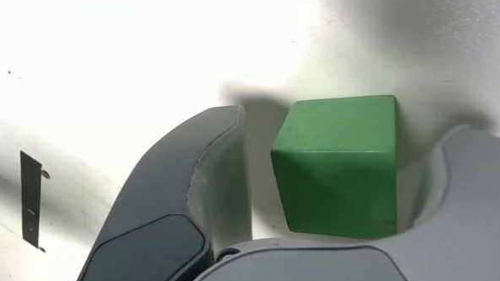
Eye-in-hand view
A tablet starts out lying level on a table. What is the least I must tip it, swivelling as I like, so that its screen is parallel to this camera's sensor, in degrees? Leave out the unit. 39
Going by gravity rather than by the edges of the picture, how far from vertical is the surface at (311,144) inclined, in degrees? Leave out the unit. 4
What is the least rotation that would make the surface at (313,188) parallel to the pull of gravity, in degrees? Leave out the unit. 88
